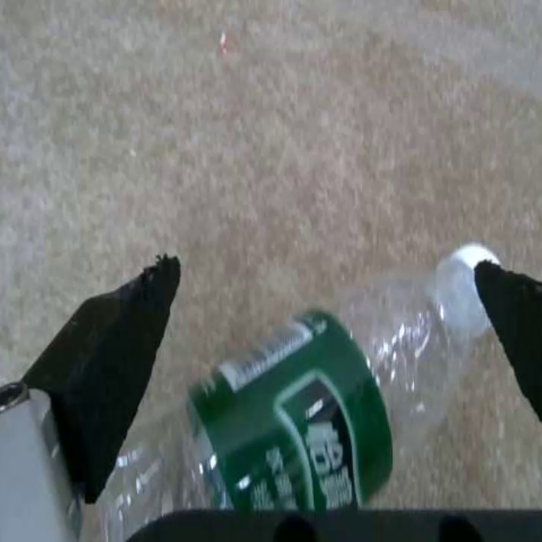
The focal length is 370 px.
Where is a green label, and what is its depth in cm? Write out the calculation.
Location: (292, 415)
Edges: (210, 442), (380, 396)
Span in pixels = sqrt((380 - 210)^2 + (442 - 396)^2) = 176 px
Real span: about 5.5 cm
Distance from the camera = focal length * real span / span in pixels = 370 * 5.5 / 176 = 11.6 cm
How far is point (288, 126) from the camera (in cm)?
25.3
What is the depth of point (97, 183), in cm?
21.8
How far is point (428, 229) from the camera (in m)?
0.228
